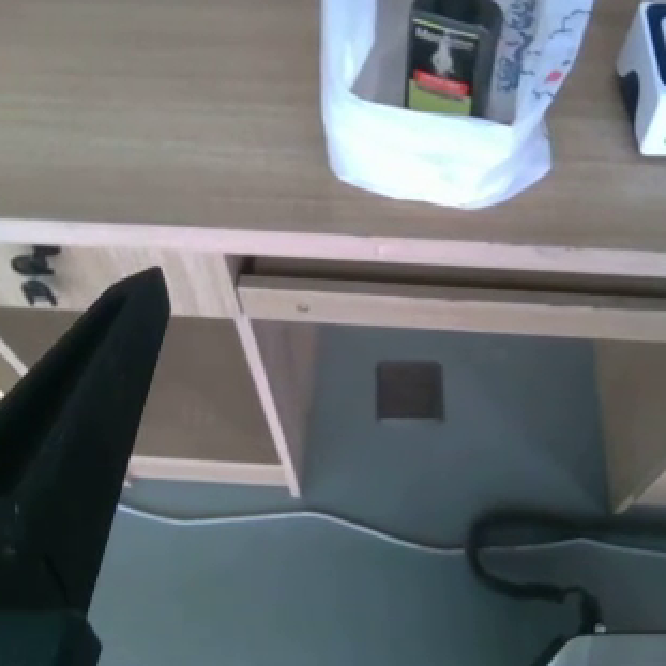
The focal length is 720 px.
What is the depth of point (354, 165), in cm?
49.3
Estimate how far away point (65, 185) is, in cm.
54.1
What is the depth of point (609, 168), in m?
0.556
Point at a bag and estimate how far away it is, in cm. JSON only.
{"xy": [448, 161], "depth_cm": 47.2}
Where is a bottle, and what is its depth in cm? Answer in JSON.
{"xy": [452, 16], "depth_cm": 49.4}
